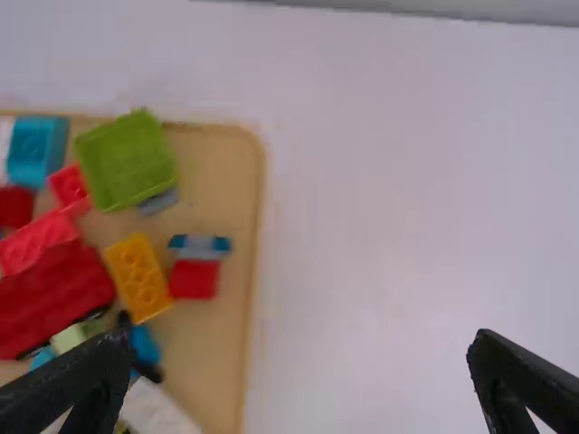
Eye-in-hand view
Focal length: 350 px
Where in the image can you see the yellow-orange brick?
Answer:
(x=140, y=276)
